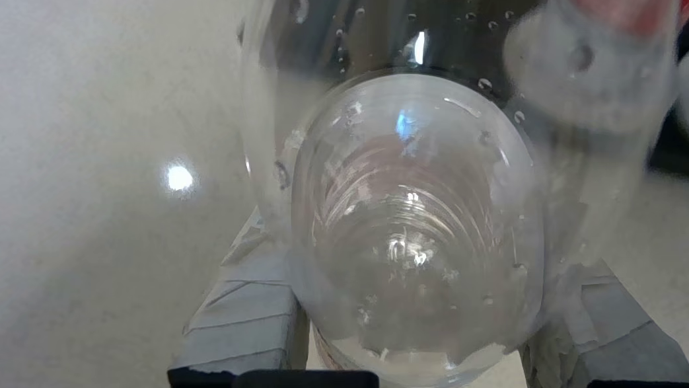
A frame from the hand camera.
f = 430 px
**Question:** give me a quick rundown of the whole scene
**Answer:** A clear, rounded container fills the middle of the view, between two gripper fingers wrapped in grey tape. Behind it is a pale, shiny surface with a bright light reflection on the left. A blurry red and white item and something dark show near the top right.

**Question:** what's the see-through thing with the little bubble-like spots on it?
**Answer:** a clear container, like a cup or bottle

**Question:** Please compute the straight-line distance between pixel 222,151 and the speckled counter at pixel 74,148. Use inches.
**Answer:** 3.1 inches or so.

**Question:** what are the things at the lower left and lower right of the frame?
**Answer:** gripper fingers wrapped in grey tape

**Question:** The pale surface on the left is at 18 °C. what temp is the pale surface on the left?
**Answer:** 18 °C

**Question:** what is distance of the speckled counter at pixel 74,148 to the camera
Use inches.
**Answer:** It's roughly 9.3 inches from the lens.

